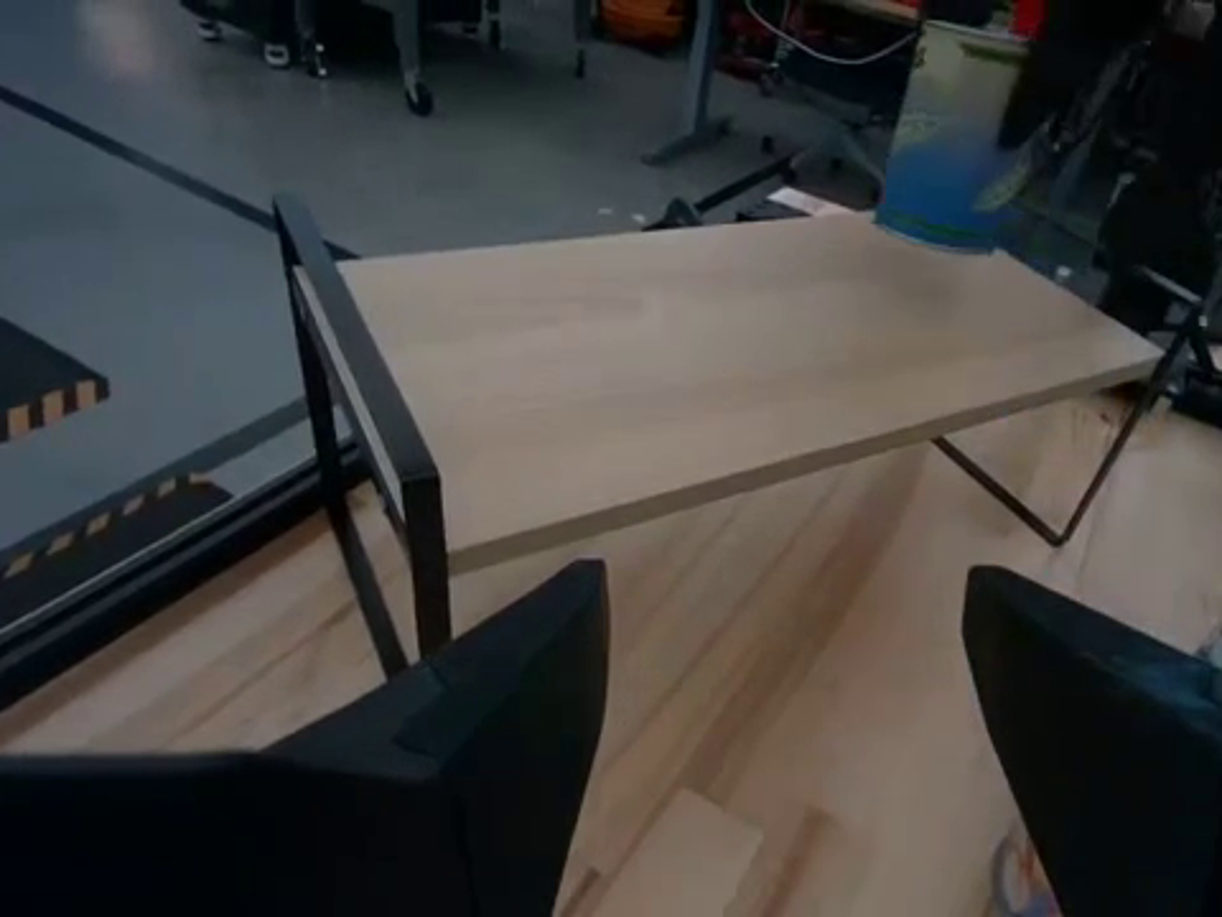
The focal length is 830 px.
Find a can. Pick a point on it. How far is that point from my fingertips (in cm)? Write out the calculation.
Where the fingertips would meet: at (804, 609), depth ~ 11.0 cm
Can: at (953, 187), depth ~ 39.9 cm
Forward = object depth - fingertip depth = 39.9 - 11.0 = 28.9 cm
Right of the fingertips ~ 9.9 cm
Down from the fingertips ~ -15.4 cm
Total distance = sqrt(forward**2 + right**2 + down**2) = sqrt(28.9**2 + 9.9**2 + (-15.4)**2) = 34.2 cm
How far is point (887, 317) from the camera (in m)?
0.42
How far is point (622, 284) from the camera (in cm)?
40.3
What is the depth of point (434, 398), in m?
0.31
